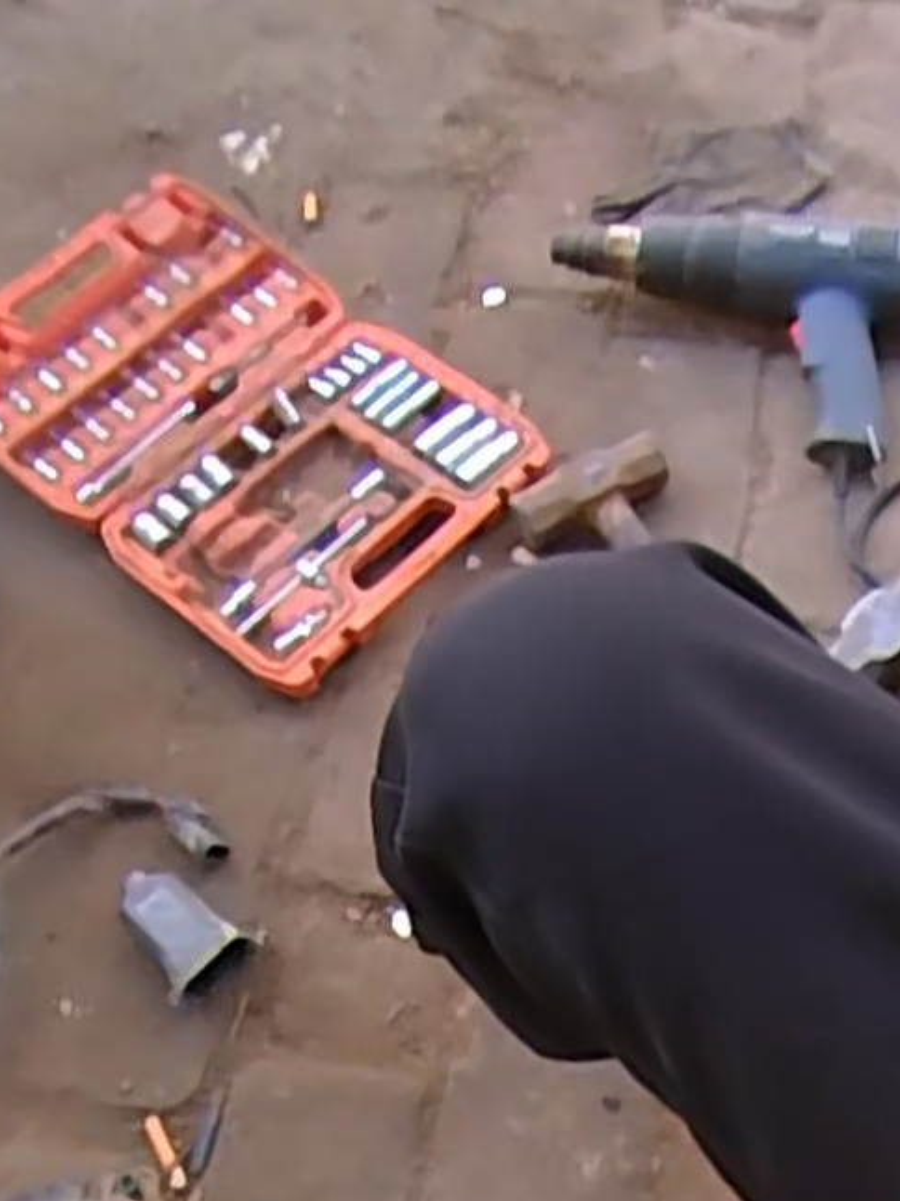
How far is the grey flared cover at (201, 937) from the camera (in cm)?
78.8
